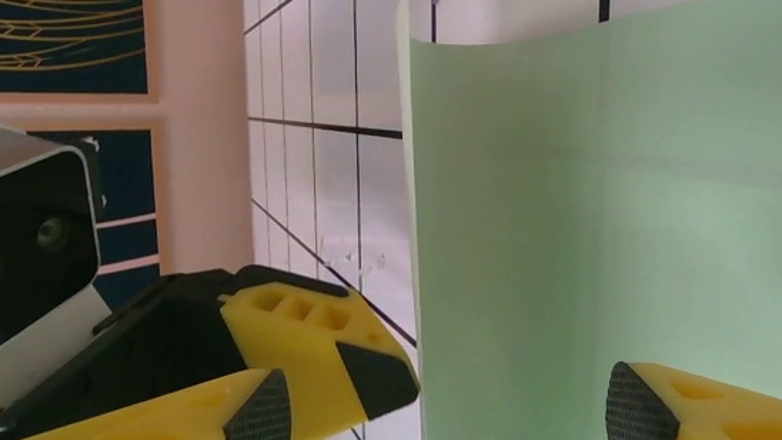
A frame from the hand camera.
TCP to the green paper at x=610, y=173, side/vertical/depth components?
4.4 cm to the right; 0.9 cm up; 6.8 cm forward.
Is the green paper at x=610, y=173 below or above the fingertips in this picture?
Above.
